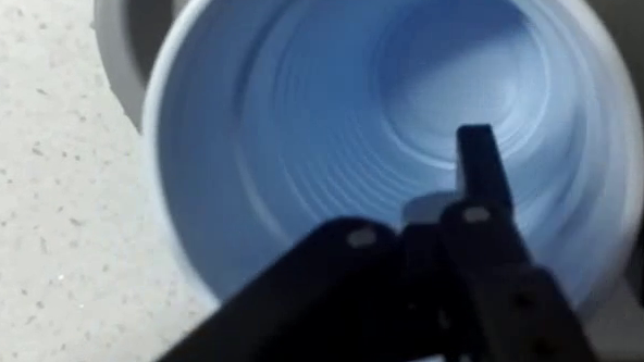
[INFO] camera-to-spot at (67, 216) distance (inches): 11.7
[INFO] the spot at (540, 329) z distance from camera (inches): 3.6
[INFO] the spot at (225, 331) or the spot at (39, 83) farther away: spot at (39, 83)
[INFO] how much farther the spot at (134, 107) is than the spot at (238, 347) (inches): 6.3
[INFO] the spot at (39, 83) to the spot at (67, 216) straight line (inches): 1.9
[INFO] lens-to-spot at (242, 360) distance (inches): 4.0
